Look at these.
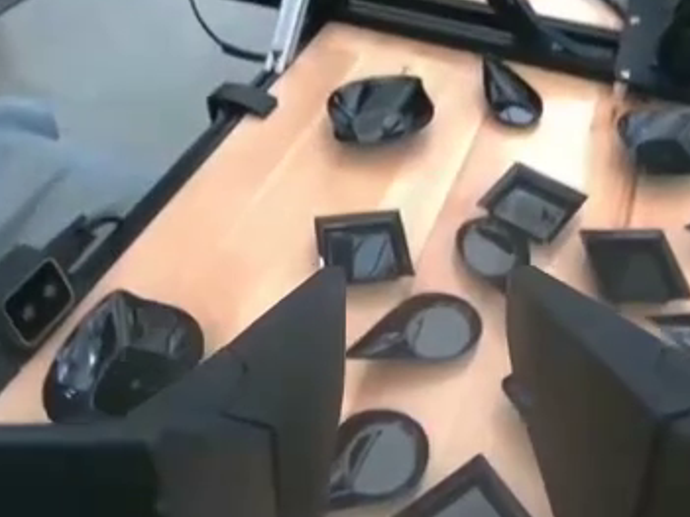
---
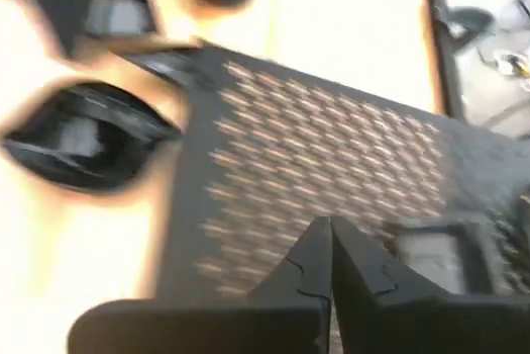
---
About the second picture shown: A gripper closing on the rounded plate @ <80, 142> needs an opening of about 83 mm.
